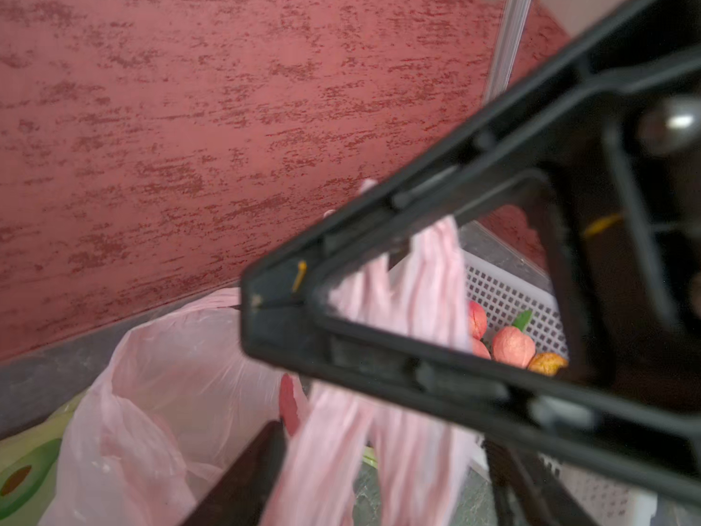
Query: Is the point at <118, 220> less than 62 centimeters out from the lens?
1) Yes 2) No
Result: 1
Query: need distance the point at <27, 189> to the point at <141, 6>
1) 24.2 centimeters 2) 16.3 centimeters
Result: 1
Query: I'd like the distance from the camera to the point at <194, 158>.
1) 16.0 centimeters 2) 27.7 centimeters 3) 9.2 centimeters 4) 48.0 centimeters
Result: 4
